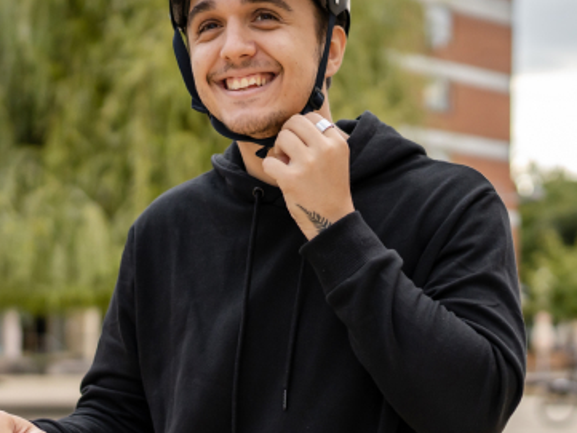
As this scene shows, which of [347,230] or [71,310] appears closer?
[347,230]

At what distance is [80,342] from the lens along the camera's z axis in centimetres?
4181

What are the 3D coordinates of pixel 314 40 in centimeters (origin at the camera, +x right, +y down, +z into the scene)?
(4, -26, 171)

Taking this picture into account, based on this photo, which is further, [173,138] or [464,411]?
[173,138]

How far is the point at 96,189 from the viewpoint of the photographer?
17597 mm

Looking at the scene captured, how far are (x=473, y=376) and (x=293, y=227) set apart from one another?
415mm

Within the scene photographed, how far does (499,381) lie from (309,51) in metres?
0.55

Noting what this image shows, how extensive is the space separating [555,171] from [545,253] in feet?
78.7

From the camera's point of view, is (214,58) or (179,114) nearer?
(214,58)

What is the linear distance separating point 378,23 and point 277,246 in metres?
16.9

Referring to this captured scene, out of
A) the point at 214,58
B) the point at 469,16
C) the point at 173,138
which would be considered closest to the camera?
the point at 214,58

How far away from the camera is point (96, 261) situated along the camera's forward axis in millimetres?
16800

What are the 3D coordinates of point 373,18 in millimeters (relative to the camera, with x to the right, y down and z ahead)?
(1326, -3096, 18306)

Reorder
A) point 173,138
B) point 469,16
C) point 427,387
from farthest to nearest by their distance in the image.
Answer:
point 469,16, point 173,138, point 427,387

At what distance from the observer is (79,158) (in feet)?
58.7

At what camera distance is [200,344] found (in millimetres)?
1719

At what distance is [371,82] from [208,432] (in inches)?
665

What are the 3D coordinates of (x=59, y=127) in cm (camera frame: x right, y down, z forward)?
(-349, -137, 1796)

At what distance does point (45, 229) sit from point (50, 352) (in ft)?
82.0

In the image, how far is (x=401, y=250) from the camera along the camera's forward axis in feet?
5.37

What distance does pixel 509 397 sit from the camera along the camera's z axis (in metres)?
1.50

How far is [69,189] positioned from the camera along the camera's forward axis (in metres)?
17.5

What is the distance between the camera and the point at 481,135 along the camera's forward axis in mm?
44879
